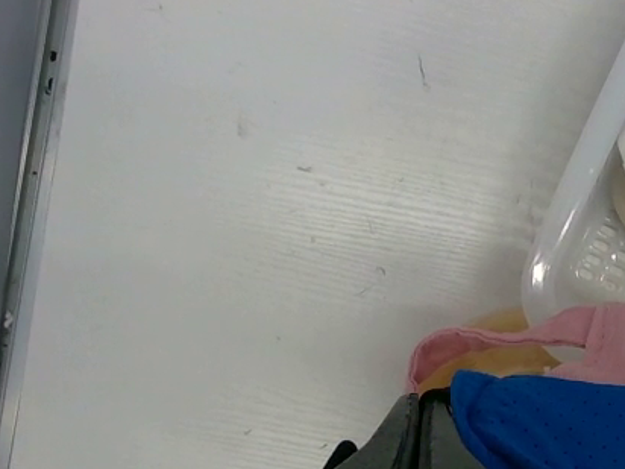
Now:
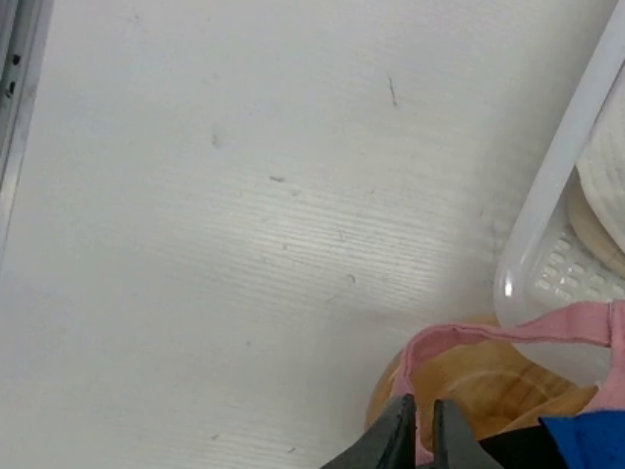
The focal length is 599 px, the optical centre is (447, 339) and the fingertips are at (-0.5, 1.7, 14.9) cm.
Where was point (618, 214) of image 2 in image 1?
out of view
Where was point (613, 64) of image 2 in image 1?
out of view
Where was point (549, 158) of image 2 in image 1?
[584, 141]
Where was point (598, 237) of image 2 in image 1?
out of view
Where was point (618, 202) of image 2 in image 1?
out of view
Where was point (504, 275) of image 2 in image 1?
[533, 267]
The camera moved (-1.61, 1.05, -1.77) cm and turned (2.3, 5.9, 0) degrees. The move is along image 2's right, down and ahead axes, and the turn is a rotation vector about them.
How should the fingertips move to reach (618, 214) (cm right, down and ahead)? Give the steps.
In image 1: out of view, so can't triangulate
Depth by eye ≈ 33.8 cm
Right of the camera = (x − centre x) × depth ÷ focal length = (618 − 447) × 33.8 ÷ 599 = 9.6 cm
Down from the camera = (y − centre y) × depth ÷ focal length = (214 − 339) × 33.8 ÷ 599 = -7.1 cm
Offset = (right, down, depth) − fingertips = (9.6, -7.1, 33.8) − (-0.5, 1.7, 14.9) = (10.1, -8.8, 18.9) cm
Between the fingers? no
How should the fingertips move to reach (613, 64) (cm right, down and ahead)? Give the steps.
In image 1: out of view, so can't triangulate
Depth by eye ≈ 27.4 cm
Right of the camera ≈ 7.7 cm
Down from the camera ≈ -12.7 cm
Offset = (right, down, depth) − fingertips = (7.7, -12.7, 27.4) − (-0.5, 1.7, 14.9) = (8.2, -14.4, 12.5) cm
Between the fingers? no
